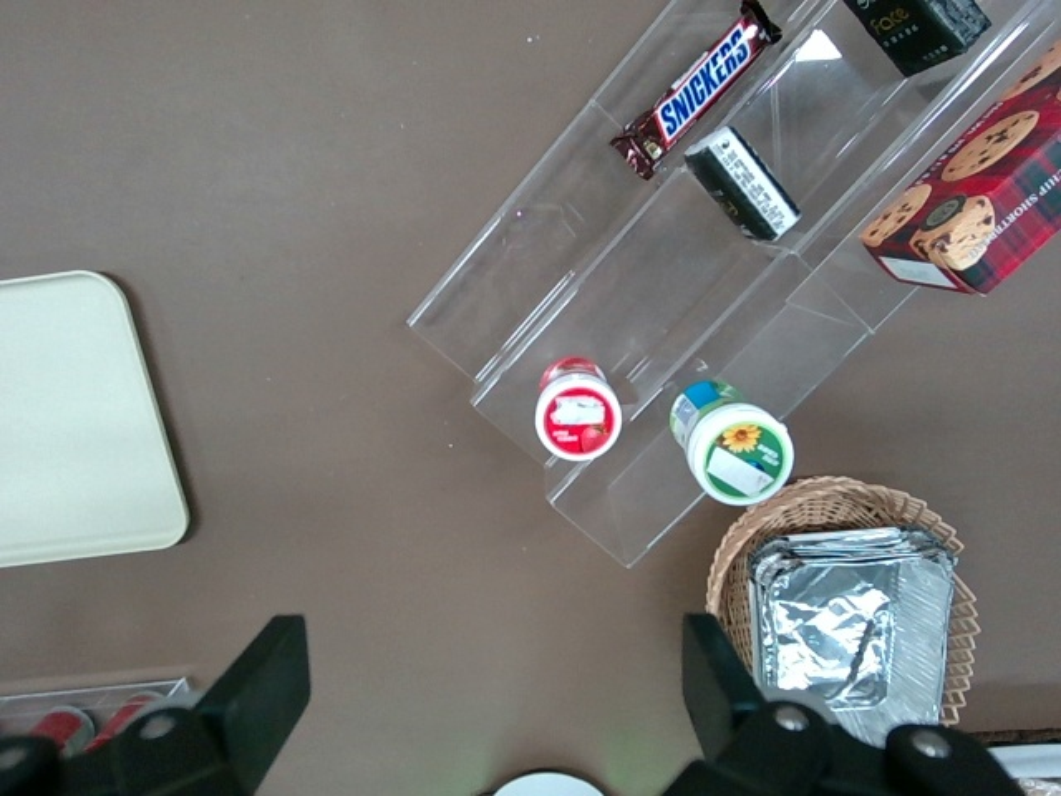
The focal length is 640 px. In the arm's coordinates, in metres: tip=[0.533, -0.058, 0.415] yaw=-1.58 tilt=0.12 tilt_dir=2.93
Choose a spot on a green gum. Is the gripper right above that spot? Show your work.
Green gum: pixel (733, 445)
Where the gripper would land: (539, 344)
Error right in the image ~ 0.109 m
Error up in the image ~ -0.020 m
Image right, in the arm's axes = (cos(yaw), sin(yaw)) = (cos(-1.58), sin(-1.58)) = (-0.009, -1.000)
Image up, in the arm's axes = (-sin(yaw), cos(yaw)) = (1.000, -0.009)
Move = error right * image right + error up * image up = 0.109 * (-0.009, -1.000) + (-0.020) * (1.000, -0.009) = (-0.021, -0.109) m
Goal = tip + move = (0.533, -0.058) + (-0.021, -0.109) = (0.512, -0.167) m
Distance to move = sqrt((-0.021)**2 + (-0.109)**2) = 0.111 m
Lined up (within 0.02 m)? 0.111 >= 0.02, so no
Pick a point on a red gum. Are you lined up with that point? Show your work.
Red gum: pixel (579, 413)
Where the gripper would land: (539, 344)
Error right in the image ~ 0.028 m
Error up in the image ~ -0.017 m
Image right, in the arm's axes = (cos(yaw), sin(yaw)) = (cos(-1.58), sin(-1.58)) = (-0.009, -1.000)
Image up, in the arm's axes = (-sin(yaw), cos(yaw)) = (1.000, -0.009)
Move = error right * image right + error up * image up = 0.028 * (-0.009, -1.000) + (-0.017) * (1.000, -0.009) = (-0.017, -0.028) m
Goal = tip + move = (0.533, -0.058) + (-0.017, -0.028) = (0.516, -0.086) m
Distance to move = sqrt((-0.017)**2 + (-0.028)**2) = 0.033 m
Lined up (within 0.02 m)? 0.033 >= 0.02, so no
